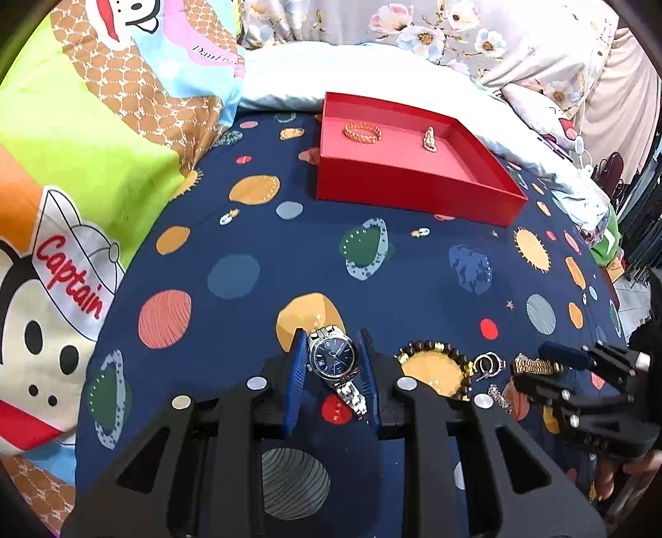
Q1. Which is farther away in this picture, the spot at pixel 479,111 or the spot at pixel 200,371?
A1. spot at pixel 479,111

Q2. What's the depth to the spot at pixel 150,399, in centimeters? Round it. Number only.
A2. 12

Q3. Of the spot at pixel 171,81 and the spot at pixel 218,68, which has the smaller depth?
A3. spot at pixel 171,81

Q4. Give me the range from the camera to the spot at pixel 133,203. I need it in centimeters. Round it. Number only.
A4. 18

